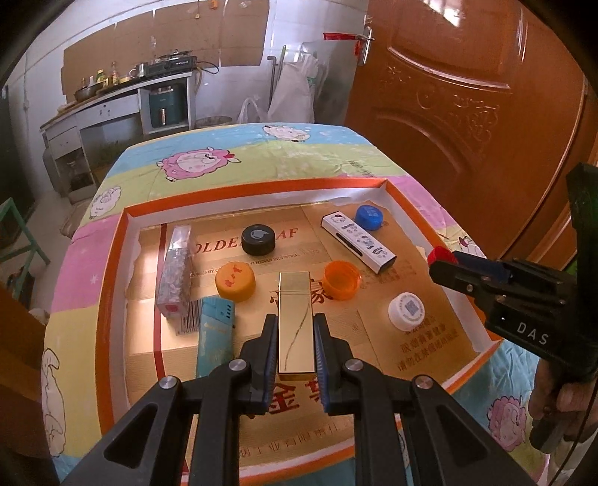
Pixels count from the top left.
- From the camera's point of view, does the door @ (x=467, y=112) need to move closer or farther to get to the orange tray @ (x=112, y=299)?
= closer
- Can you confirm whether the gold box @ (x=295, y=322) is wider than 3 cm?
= no
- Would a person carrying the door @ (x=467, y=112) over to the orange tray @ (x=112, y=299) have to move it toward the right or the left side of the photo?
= left
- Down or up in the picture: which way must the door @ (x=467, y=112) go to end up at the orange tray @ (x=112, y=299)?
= down
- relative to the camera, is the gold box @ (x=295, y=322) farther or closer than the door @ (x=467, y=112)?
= closer
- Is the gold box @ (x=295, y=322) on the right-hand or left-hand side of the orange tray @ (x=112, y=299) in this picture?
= right
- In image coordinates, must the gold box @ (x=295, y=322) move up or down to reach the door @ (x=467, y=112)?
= up
